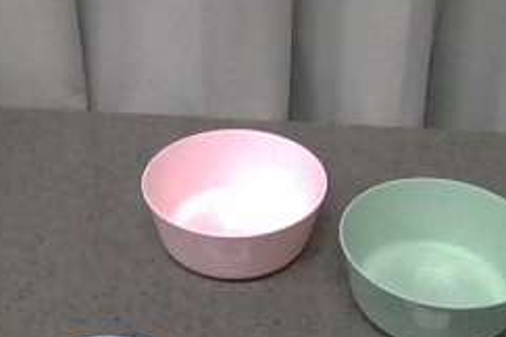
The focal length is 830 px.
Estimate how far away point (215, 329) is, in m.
0.482
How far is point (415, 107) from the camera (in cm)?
68.3
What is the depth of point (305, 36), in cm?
68.1
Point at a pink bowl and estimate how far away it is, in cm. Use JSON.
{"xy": [232, 196], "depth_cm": 58.8}
